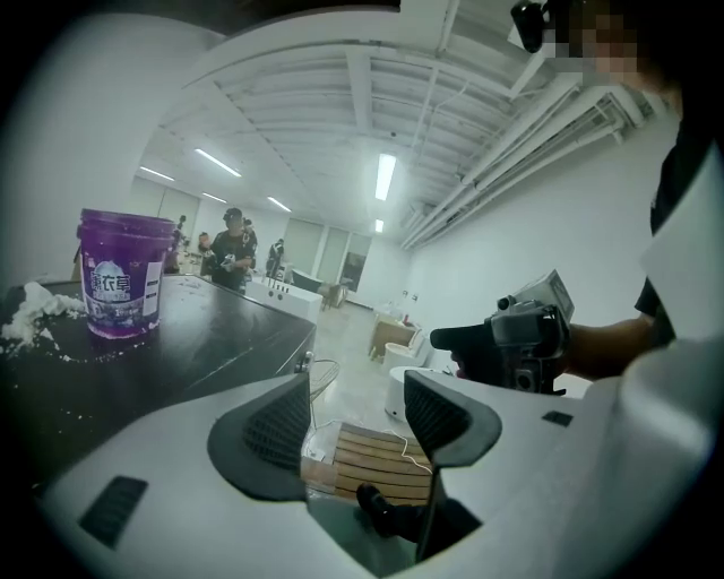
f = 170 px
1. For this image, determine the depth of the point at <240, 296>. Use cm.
46.3 cm.
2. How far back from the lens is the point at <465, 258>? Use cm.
201.7 cm.
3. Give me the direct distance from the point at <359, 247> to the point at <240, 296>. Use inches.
170.5 in.
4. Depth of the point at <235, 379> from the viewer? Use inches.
7.1 in.
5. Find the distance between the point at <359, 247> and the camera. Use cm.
459.2 cm.
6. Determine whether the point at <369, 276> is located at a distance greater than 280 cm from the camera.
Yes.
